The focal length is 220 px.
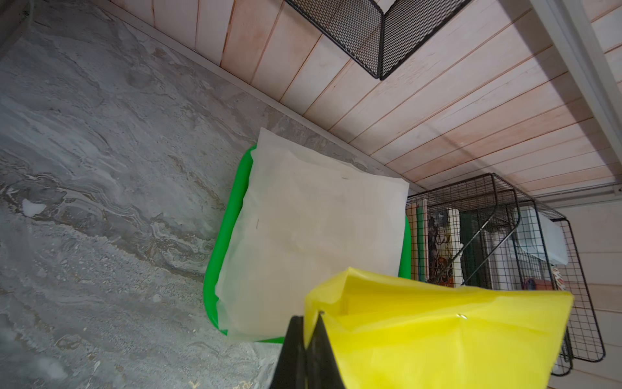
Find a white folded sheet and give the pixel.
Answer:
(313, 229)

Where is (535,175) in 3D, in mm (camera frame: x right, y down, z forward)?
(608, -55, 576)

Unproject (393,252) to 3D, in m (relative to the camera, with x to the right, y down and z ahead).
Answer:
(0.146, 0.086, 0.367)

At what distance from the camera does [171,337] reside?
307mm

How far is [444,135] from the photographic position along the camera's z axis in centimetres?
51.2

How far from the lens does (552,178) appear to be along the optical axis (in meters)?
0.574

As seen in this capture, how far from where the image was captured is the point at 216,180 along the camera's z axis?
0.384 m

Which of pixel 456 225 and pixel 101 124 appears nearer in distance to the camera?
pixel 101 124

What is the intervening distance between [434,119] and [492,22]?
0.185 meters

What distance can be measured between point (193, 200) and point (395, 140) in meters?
0.480

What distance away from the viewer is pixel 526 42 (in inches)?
12.83

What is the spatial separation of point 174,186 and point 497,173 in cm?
77.8

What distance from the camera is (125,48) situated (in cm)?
36.2

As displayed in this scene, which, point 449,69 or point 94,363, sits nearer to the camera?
point 94,363

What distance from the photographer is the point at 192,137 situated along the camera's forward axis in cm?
38.0

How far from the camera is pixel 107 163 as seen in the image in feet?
1.035

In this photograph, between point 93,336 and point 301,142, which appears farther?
point 301,142

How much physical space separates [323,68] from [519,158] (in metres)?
0.522
